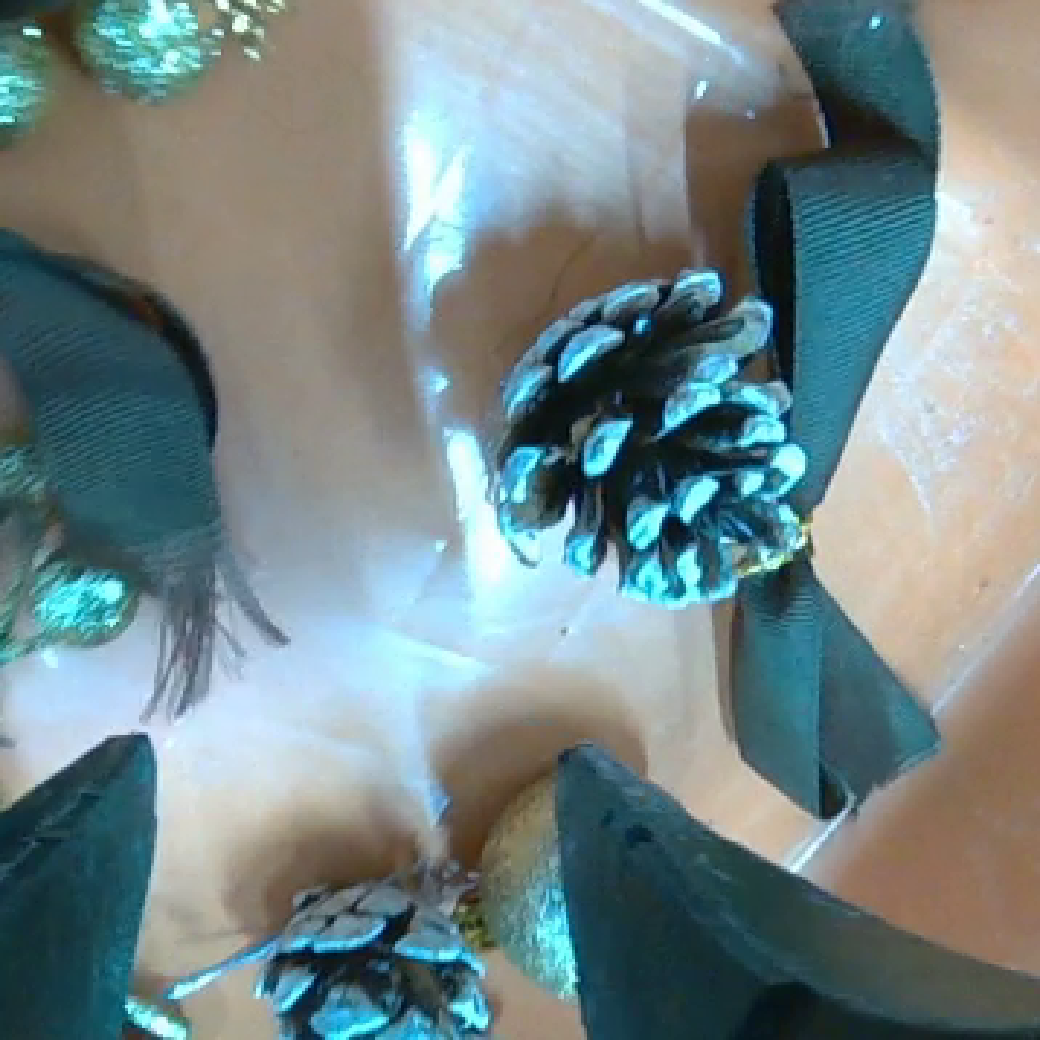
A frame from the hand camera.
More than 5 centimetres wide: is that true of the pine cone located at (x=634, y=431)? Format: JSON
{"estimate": false}
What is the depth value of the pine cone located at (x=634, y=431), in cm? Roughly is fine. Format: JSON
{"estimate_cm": 13}
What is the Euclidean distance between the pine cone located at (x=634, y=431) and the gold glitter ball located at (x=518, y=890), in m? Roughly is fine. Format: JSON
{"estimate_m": 0.08}
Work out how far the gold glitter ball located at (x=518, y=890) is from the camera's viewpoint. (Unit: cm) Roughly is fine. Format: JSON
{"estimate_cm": 18}
